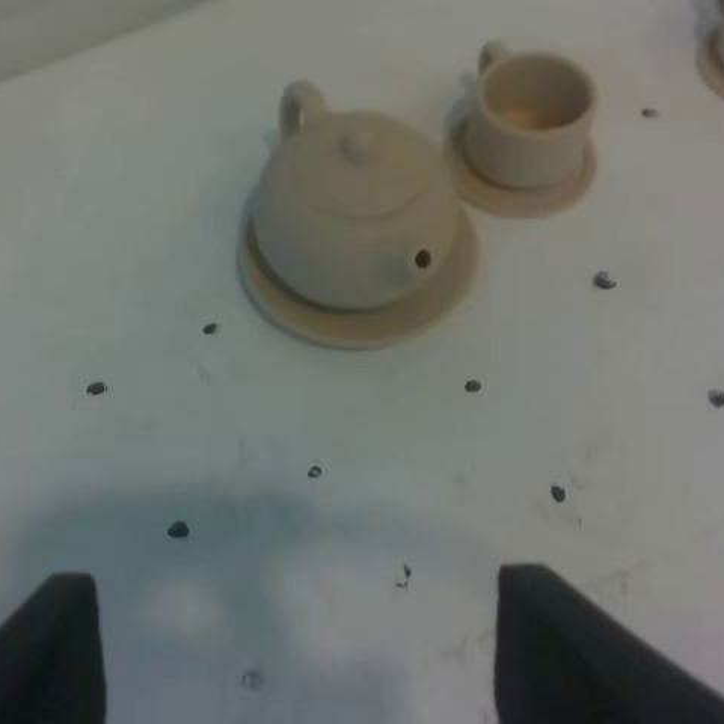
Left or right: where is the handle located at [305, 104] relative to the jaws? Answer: Right.
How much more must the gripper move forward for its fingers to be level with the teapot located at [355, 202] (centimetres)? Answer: 25.3 centimetres.
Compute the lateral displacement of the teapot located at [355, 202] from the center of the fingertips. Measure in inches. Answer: Right by 1.3 inches.
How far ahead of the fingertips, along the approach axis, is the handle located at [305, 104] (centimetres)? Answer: 31.0 centimetres.
